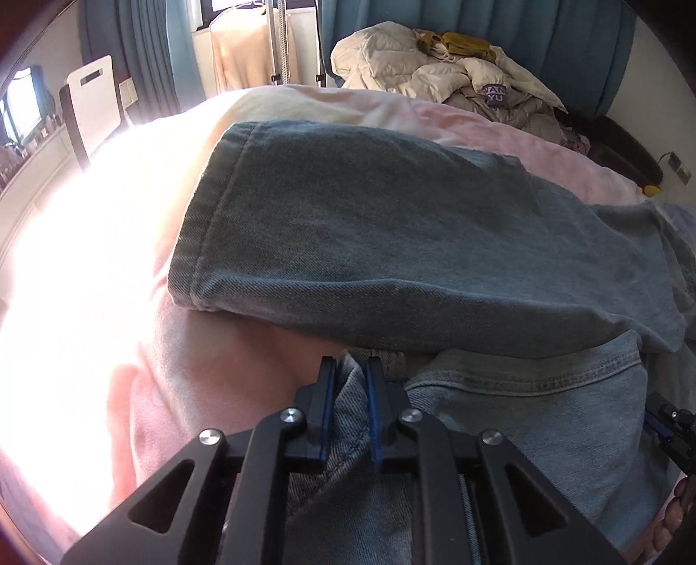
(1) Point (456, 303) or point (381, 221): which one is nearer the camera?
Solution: point (456, 303)
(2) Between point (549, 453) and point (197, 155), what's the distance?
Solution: roughly 35.1 cm
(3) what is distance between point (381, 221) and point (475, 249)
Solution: roughly 6.7 cm
